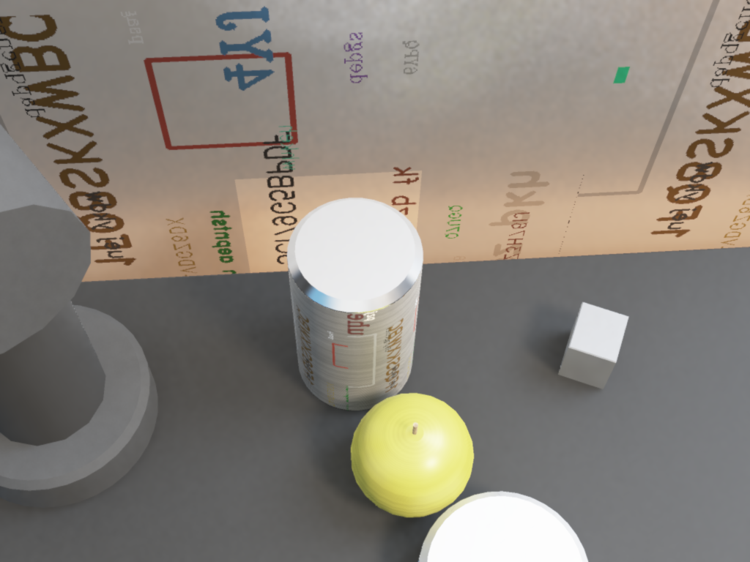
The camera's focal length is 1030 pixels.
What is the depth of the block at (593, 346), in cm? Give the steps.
Physical size ≈ 4.5 cm
Edges: (582, 382), (605, 310)
Size in the image = sqrt((605 - 582)^2 + (382 - 310)^2) = 76 px
Distance from the camera = focal length * physical size / size in the image = 1030 * 4.5 / 76 = 61.0 cm
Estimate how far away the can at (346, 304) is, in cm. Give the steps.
Physical size ≈ 6.2 cm
Edges: (292, 304), (417, 304)
Size in the image = 417 - 292 = 125 px
Distance from the camera = focal length * physical size / size in the image = 1030 * 6.2 / 125 = 51.1 cm
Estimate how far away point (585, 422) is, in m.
0.584
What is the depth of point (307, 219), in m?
0.506
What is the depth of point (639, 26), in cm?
53.4
